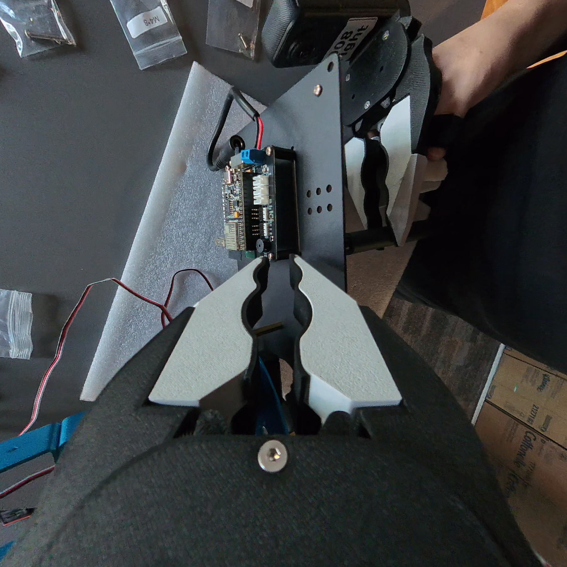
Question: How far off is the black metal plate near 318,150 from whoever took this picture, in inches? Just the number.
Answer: 5.5

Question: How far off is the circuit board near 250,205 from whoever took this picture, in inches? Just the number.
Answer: 6.3

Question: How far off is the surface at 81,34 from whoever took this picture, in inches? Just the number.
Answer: 7.2

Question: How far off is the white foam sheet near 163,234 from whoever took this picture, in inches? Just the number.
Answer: 8.8

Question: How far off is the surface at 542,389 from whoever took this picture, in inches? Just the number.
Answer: 69.4

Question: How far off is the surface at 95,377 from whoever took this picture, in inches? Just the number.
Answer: 9.2

